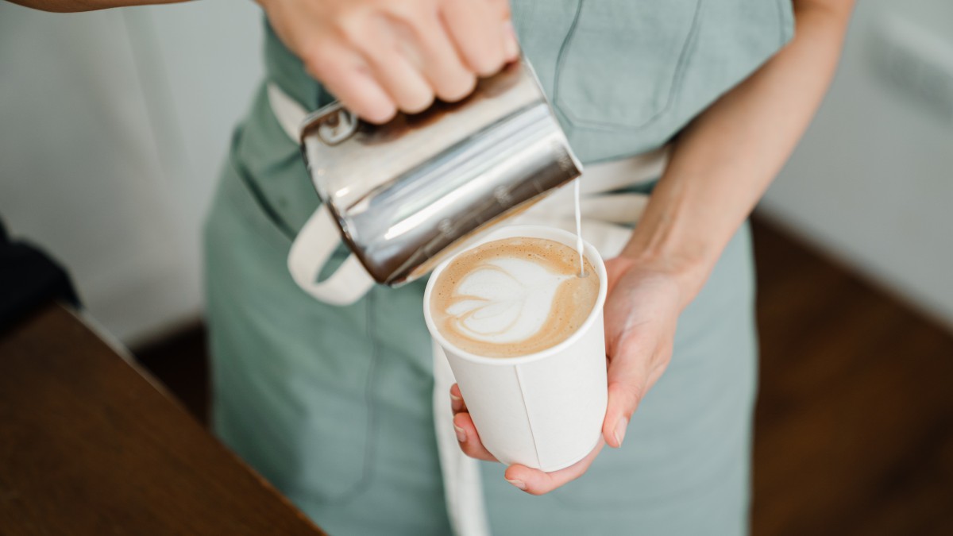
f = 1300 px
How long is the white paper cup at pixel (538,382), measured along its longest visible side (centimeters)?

About 10.9 centimeters

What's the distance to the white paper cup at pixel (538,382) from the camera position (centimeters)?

About 56.1 centimeters

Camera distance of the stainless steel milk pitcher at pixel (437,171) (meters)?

About 0.538 meters

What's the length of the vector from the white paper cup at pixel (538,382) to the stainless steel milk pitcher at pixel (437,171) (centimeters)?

About 10.2 centimeters

